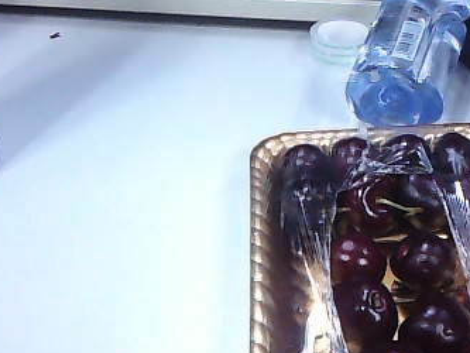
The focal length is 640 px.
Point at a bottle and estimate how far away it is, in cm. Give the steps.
Position in the image: (407, 58)
Edges: (380, 8), (465, 33)
Size in the image = √((465 - 380)² + (33 - 8)²) = 89 px
Actual size ≈ 5.2 cm
Distance = focal length × actual size / size in the image = 640 × 5.2 / 89 = 37.4 cm
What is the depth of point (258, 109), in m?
0.402
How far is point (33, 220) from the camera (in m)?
0.322
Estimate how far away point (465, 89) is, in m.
0.418
